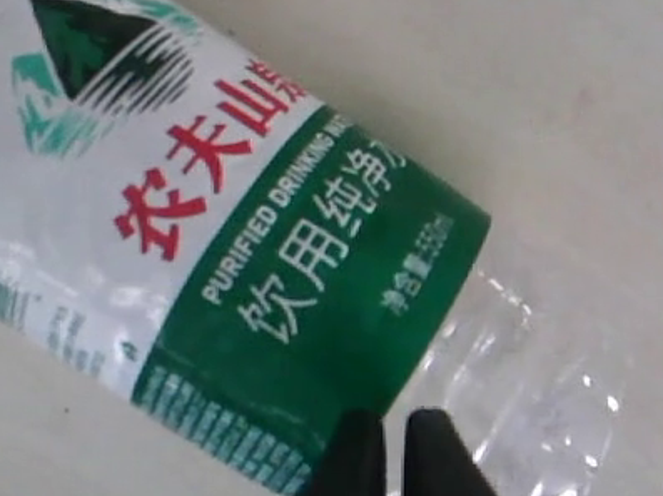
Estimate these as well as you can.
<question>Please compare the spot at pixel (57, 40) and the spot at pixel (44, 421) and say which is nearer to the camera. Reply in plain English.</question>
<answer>The spot at pixel (57, 40) is closer.</answer>
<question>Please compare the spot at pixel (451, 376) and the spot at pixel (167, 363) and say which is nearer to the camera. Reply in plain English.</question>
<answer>The spot at pixel (167, 363) is closer.</answer>
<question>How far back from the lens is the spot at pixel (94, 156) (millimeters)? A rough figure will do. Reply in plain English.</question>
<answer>About 143 mm.</answer>
